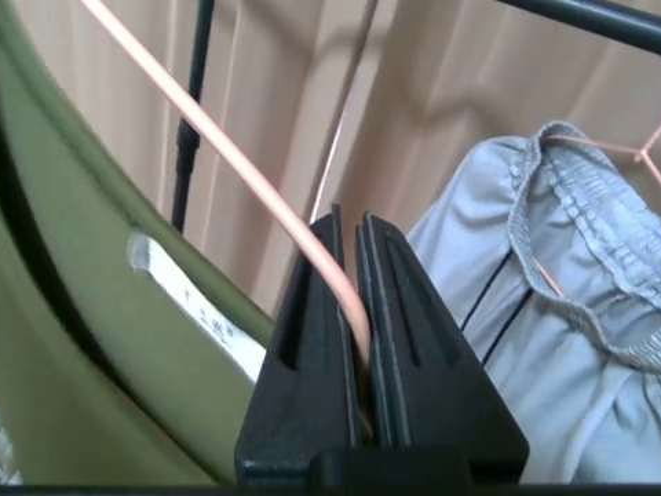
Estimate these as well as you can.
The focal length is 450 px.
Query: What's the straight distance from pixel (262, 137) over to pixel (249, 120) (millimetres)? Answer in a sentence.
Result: The distance of pixel (262, 137) from pixel (249, 120) is about 39 millimetres.
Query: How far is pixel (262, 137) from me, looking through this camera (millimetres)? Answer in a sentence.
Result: Looking through the camera, pixel (262, 137) is about 855 millimetres away.
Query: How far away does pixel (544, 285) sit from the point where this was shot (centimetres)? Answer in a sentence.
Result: From the viewpoint of this photo, pixel (544, 285) is 40.8 centimetres away.
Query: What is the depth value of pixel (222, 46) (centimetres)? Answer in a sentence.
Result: Relative to the camera, pixel (222, 46) sits at a depth of 74.9 centimetres.
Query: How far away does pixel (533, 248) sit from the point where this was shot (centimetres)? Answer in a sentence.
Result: Pixel (533, 248) sits 45.6 centimetres from the camera.
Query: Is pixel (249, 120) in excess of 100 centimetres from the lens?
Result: no
